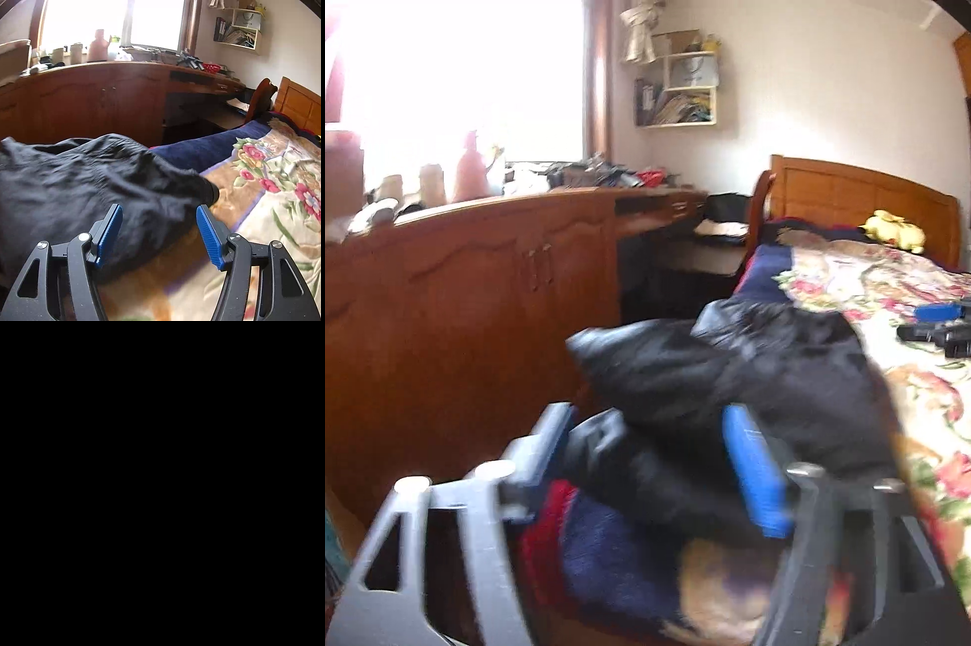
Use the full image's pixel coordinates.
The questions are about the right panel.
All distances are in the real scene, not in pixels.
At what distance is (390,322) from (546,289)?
40.8 cm

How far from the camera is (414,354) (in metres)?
0.440

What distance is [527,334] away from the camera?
0.711 meters

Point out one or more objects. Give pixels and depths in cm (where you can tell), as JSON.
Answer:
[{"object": "large black garment", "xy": [758, 367]}, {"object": "wooden headboard", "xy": [857, 194], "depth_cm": 145.3}, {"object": "bed", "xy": [956, 426]}]

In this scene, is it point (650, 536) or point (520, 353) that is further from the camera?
point (520, 353)

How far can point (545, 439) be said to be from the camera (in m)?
0.088

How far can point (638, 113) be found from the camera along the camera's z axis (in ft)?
5.530

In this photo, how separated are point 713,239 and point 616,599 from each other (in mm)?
1498

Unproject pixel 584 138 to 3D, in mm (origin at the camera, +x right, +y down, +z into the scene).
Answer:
(-358, -1028, 1456)

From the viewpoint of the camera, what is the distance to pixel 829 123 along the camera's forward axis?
140.7 cm

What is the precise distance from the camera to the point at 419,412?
45.0cm

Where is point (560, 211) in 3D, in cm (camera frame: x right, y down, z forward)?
(-22.5, -28.8, 73.6)

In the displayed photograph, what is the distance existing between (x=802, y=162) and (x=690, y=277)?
1.160 meters

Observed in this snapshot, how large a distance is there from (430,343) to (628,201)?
3.150 feet

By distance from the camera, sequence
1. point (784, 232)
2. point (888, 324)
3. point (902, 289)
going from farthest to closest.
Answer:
point (784, 232)
point (902, 289)
point (888, 324)

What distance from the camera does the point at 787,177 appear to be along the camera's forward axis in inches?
64.10

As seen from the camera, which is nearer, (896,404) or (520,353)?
(896,404)

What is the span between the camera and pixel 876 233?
4.286ft
